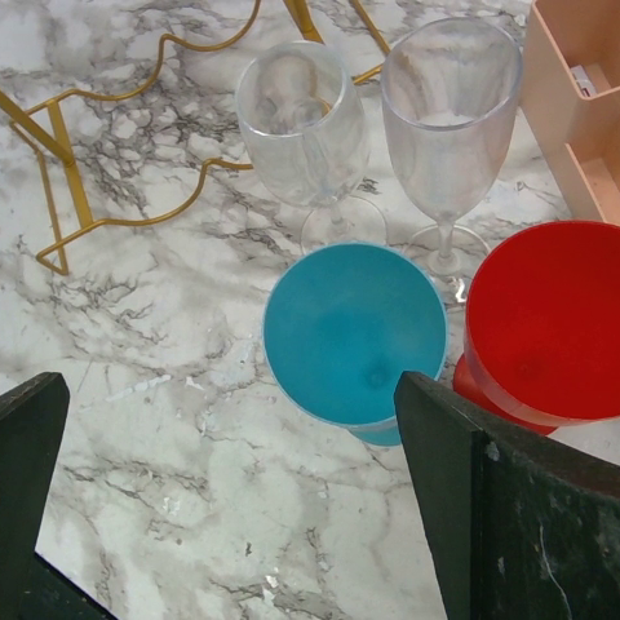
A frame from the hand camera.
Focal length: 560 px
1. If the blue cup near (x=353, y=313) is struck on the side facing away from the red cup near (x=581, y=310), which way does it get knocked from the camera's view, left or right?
right
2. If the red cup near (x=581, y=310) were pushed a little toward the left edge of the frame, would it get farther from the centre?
no
